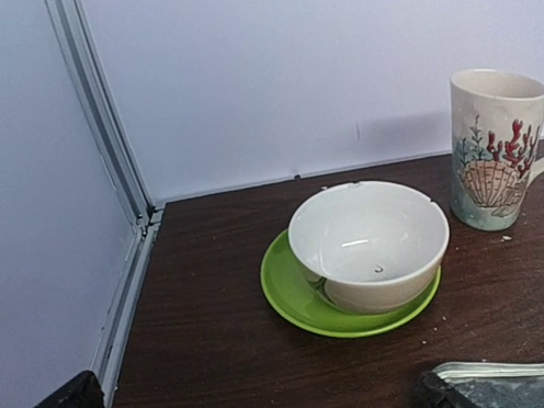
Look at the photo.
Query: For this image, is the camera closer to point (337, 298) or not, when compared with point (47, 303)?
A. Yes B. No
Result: A
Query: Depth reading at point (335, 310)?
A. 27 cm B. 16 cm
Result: A
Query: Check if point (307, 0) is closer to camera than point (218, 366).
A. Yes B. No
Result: B
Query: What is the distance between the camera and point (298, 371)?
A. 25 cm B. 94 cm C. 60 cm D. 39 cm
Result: A
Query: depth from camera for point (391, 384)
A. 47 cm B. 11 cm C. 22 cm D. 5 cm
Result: C
